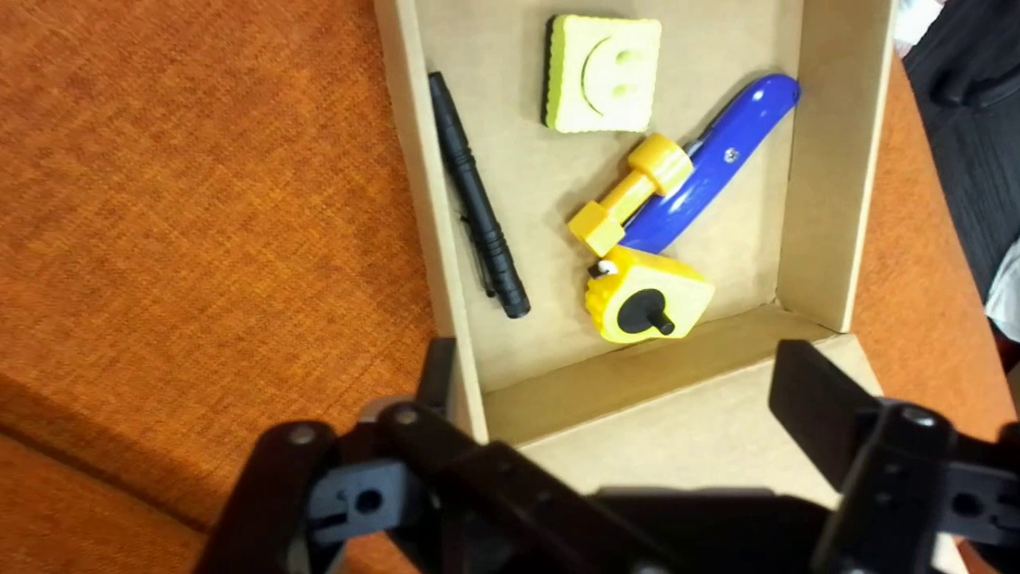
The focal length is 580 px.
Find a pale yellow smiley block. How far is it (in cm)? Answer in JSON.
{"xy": [602, 72], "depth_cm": 27.3}
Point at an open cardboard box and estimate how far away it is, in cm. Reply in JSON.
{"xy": [829, 160], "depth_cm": 34.0}
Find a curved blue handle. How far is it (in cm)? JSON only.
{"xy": [709, 171], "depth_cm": 32.2}
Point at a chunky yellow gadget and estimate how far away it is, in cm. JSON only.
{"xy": [657, 291], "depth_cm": 31.4}
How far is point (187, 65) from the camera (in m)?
0.242
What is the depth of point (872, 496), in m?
0.087
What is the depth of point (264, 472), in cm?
9.7
